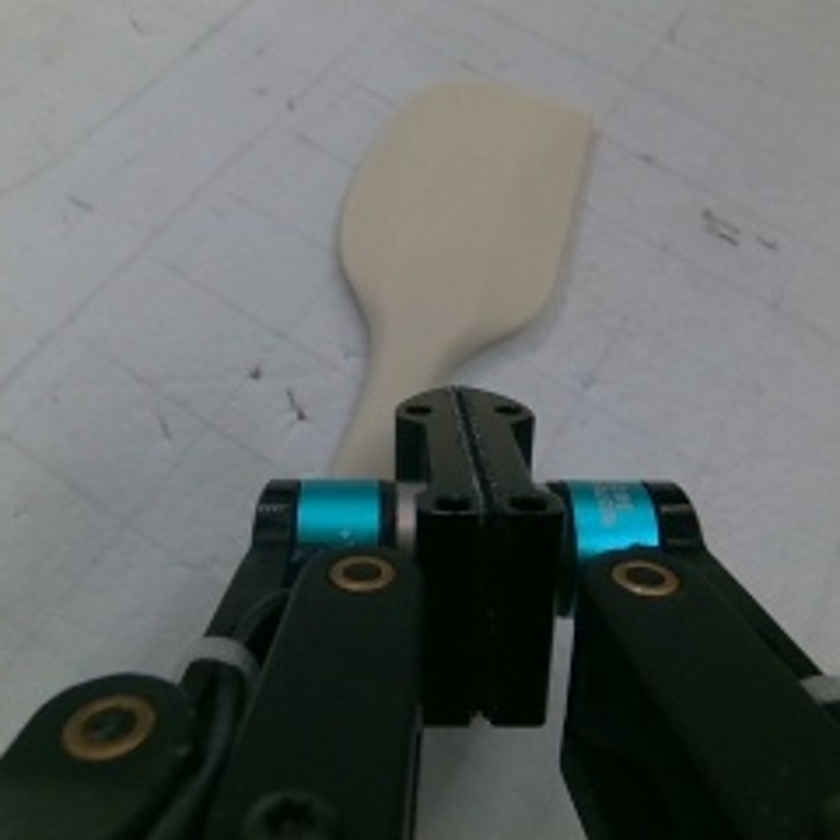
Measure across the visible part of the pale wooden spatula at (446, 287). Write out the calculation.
Real size ≈ 3.6 cm
Opposite edges: (345, 262), (539, 311)
Size in pixels = √((539 − 345)² + (311 − 262)²) = 200 px
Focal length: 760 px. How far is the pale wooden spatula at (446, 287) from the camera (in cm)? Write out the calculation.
Distance from the camera = focal length × real size ÷ size in pixels = 760 × 3.6 ÷ 200 = 13.7 cm
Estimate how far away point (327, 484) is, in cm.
8.3
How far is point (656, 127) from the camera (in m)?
0.161
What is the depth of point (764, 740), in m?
0.051
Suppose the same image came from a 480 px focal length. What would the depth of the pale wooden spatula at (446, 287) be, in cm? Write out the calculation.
Distance from the camera = focal length × real size ÷ size in pixels = 480 × 3.6 ÷ 200 = 8.6 cm
